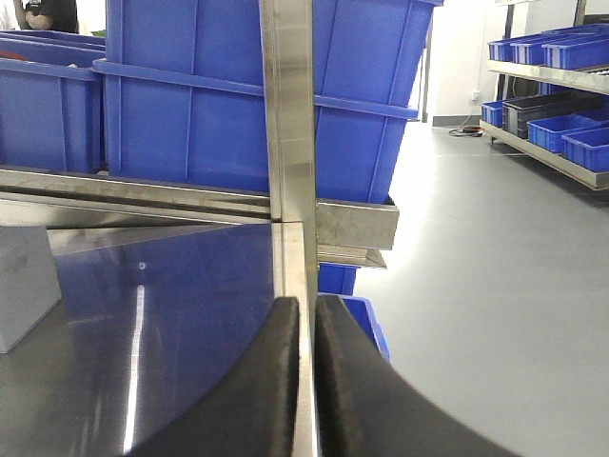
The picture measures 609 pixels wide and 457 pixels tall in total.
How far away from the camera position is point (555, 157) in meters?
3.28

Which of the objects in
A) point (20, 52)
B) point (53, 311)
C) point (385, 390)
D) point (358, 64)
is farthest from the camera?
point (20, 52)

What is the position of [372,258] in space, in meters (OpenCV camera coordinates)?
(0.113, 0.075, 0.774)

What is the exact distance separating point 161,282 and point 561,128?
378.8cm

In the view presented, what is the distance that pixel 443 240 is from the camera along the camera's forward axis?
2567 millimetres

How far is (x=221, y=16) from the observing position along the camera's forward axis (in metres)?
0.66

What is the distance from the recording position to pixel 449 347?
5.560 ft

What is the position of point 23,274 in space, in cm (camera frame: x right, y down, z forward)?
(-24.6, 5.4, 41.8)

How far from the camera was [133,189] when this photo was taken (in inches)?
27.36

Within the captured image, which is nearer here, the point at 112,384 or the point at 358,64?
the point at 112,384

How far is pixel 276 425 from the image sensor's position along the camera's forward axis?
64 millimetres

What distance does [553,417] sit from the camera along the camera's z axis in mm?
1364

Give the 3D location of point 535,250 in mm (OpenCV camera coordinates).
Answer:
(1177, 193, 2417)

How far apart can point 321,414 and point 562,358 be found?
1809 mm

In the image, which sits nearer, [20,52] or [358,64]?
[358,64]

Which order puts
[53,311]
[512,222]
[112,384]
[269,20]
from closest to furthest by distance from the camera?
[112,384]
[53,311]
[269,20]
[512,222]

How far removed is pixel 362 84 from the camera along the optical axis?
27.49 inches

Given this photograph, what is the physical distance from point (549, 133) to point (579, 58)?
51.4cm

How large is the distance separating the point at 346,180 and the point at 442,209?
7.854ft

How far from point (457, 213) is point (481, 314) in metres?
1.15

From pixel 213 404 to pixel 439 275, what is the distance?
224.2 centimetres

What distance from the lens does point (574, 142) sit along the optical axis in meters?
3.01

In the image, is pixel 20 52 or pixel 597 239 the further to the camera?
pixel 597 239
